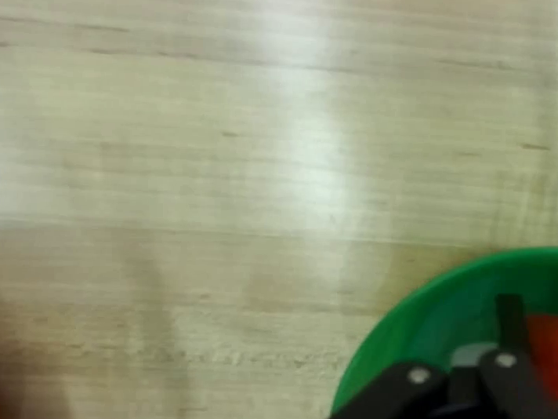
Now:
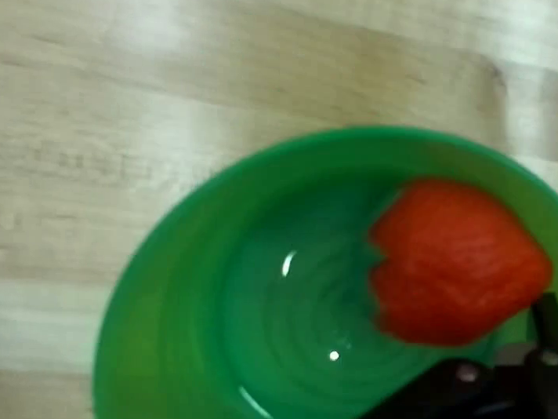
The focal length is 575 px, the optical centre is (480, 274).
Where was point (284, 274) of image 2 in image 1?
out of view
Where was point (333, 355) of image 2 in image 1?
out of view
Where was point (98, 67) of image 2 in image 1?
[371, 305]
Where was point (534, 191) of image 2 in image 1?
out of view
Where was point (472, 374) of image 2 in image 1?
on the gripper
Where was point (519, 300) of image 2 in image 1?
moved
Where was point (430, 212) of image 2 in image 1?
moved
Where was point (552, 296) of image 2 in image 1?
moved
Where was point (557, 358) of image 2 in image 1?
on the gripper
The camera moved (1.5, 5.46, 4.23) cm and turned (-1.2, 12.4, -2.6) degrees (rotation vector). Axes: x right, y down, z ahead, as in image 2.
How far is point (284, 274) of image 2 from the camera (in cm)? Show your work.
In image 1: out of view, so can't triangulate
Estimated depth: about 16.3 cm
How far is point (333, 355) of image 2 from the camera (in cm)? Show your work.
In image 1: out of view, so can't triangulate
Estimated depth: about 17.4 cm
